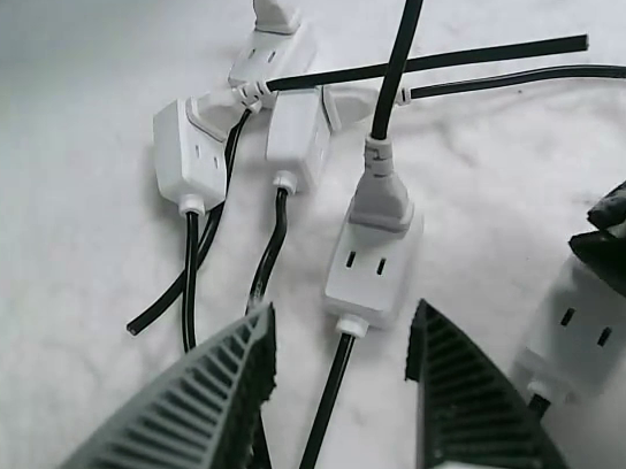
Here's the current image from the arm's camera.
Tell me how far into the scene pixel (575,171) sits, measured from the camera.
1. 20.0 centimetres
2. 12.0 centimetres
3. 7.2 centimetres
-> 1
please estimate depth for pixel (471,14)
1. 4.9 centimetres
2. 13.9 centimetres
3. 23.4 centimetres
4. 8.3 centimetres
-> 3
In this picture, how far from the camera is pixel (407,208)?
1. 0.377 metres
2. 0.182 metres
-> 2
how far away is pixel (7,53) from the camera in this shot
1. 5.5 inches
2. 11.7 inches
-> 2
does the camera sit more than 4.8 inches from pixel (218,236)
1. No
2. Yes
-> 2
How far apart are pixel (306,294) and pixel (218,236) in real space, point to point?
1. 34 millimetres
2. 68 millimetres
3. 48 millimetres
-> 3
